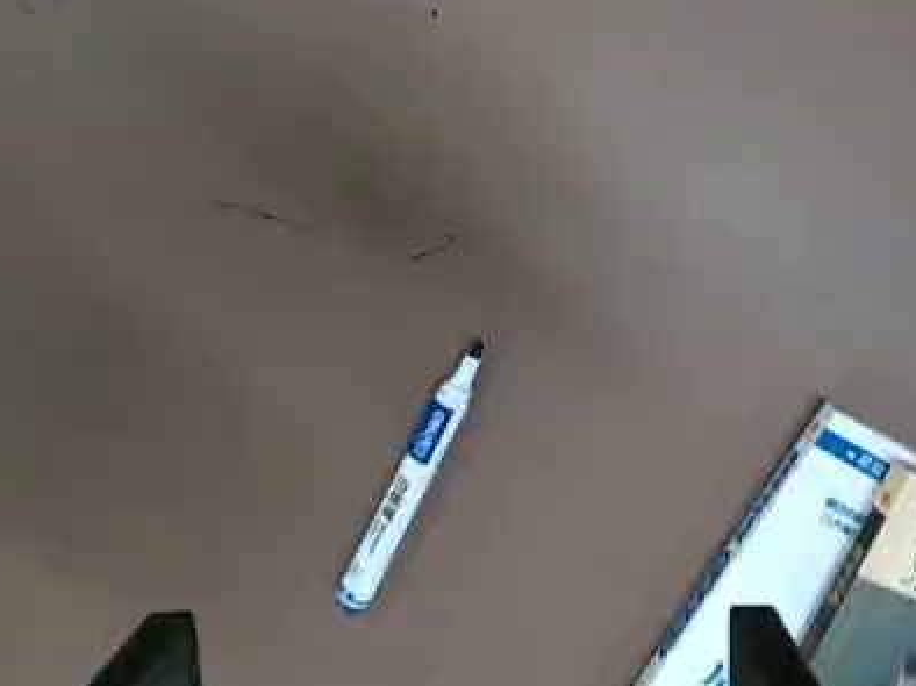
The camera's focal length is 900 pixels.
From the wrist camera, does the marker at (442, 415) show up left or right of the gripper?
left
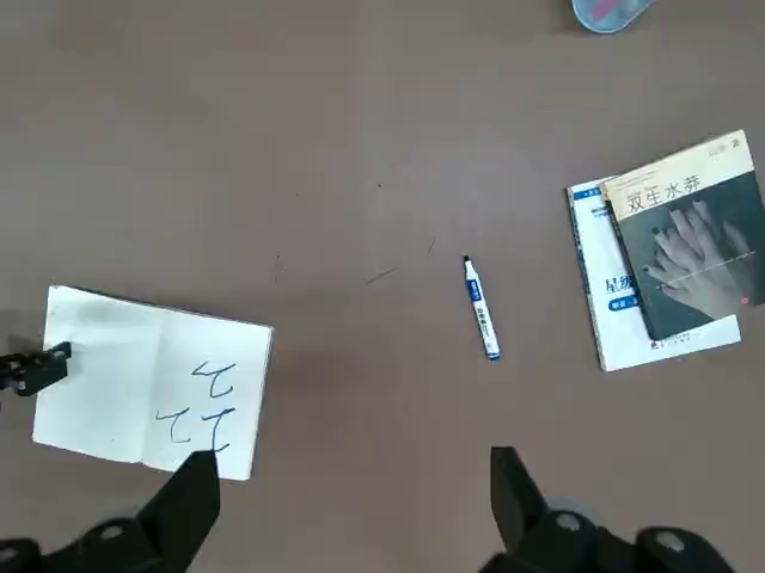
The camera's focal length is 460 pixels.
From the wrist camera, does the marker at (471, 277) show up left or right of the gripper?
right
